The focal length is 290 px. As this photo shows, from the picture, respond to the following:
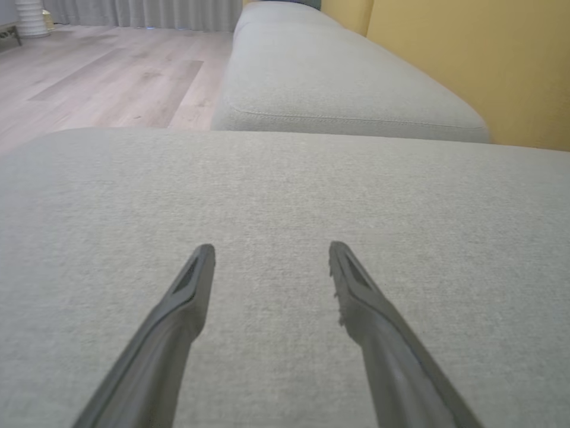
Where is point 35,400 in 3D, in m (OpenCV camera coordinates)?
(-0.114, 0.086, 0.119)

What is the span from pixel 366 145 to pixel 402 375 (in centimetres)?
32.0

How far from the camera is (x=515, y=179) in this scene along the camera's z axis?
30.6 centimetres

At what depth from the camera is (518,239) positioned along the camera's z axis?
22.7 cm

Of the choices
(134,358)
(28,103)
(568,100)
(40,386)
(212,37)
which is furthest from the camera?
(212,37)

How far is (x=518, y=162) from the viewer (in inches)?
13.72

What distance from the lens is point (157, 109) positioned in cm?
134.7

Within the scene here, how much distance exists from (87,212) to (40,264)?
0.175 ft

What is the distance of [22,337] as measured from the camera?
0.456 ft

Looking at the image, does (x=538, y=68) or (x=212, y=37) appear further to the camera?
(x=212, y=37)

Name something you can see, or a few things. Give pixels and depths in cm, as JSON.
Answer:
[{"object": "pale wooden floor", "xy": [38, 76], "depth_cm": 157.9}]

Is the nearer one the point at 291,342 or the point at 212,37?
the point at 291,342

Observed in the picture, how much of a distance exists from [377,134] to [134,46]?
2.595 metres

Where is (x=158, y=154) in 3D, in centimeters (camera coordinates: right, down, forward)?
(-13.1, -6.2, 29.7)

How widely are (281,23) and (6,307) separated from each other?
1.331 meters

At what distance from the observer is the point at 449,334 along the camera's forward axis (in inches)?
6.37

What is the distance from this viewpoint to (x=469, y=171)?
12.24 inches

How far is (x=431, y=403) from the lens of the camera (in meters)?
0.055
